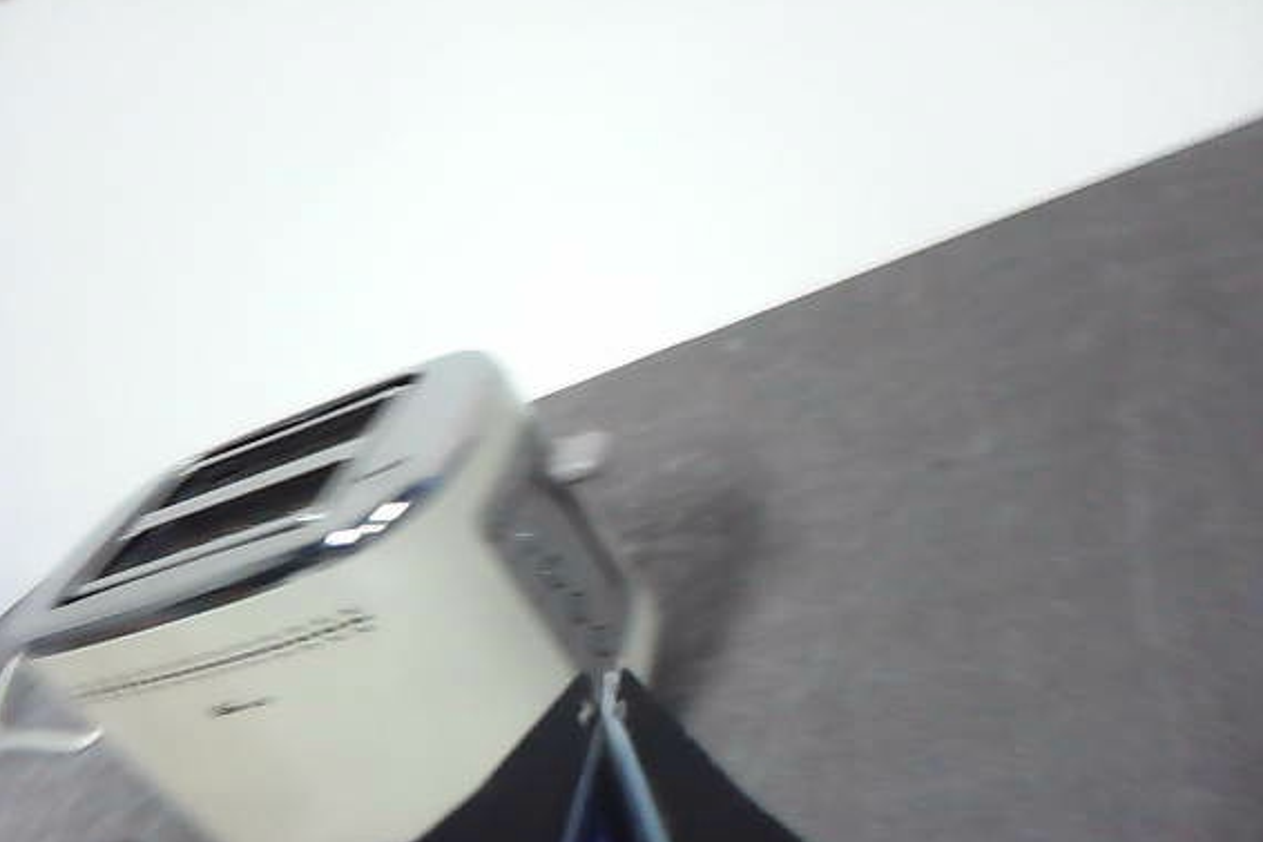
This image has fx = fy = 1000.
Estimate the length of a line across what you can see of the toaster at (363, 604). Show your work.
Physical size ≈ 23.7 cm
Endpoints: (129, 761), (553, 479)
Apparent size = √((553 - 129)² + (761 - 479)²) = 509 px
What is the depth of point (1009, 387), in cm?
56.0
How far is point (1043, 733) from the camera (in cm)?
37.5
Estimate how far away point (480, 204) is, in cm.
78.7
